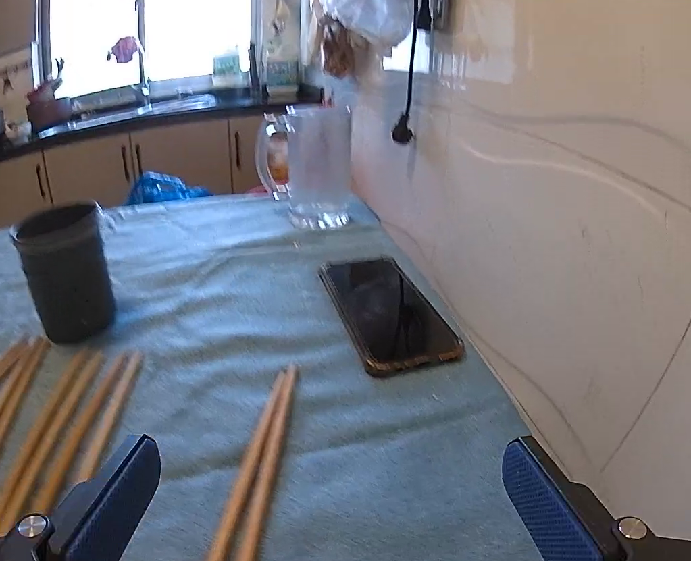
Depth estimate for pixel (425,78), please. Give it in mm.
631 mm
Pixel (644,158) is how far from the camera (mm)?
265 mm
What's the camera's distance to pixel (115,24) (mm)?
1545 mm
